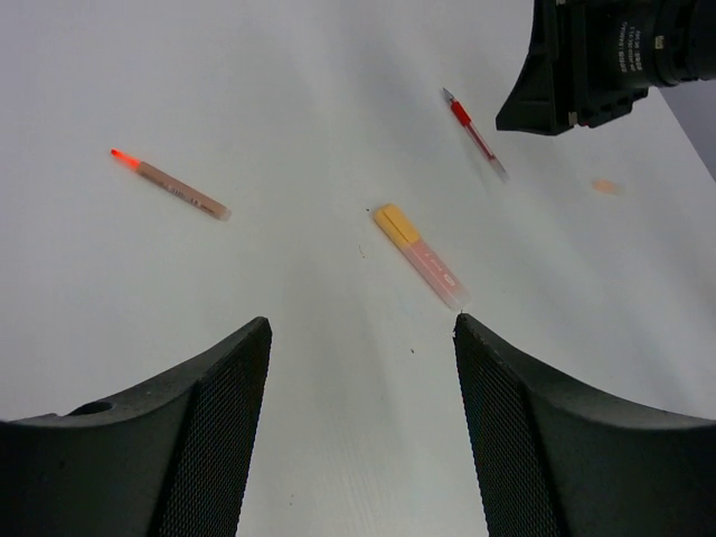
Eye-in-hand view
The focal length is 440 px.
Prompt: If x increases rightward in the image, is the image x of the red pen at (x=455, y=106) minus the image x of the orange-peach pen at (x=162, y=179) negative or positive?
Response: positive

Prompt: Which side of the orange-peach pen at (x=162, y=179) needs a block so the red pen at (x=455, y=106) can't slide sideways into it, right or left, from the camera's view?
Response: right

